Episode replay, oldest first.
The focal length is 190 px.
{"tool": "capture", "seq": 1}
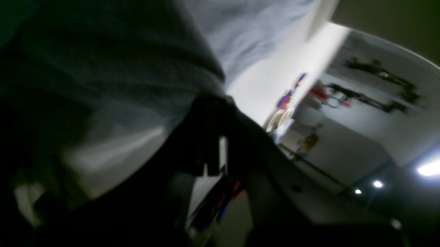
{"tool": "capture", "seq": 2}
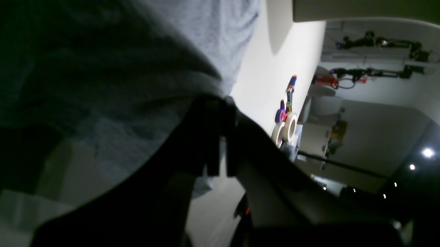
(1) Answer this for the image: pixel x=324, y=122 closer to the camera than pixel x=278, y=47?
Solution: no
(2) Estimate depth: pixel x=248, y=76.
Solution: 16.2 inches
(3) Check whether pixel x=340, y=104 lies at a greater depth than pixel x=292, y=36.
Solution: yes
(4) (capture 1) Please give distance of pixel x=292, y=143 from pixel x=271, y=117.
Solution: 150.5 inches
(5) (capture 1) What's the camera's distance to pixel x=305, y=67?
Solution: 31.1 inches
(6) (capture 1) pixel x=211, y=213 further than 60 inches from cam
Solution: no
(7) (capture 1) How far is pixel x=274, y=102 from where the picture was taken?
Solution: 27.2 inches
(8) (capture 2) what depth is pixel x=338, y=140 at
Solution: 157.0 inches
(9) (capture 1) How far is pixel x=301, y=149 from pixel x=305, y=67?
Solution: 151.5 inches
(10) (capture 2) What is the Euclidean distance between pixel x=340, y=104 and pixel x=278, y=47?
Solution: 148.6 inches
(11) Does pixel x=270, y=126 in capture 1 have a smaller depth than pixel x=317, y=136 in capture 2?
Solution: yes
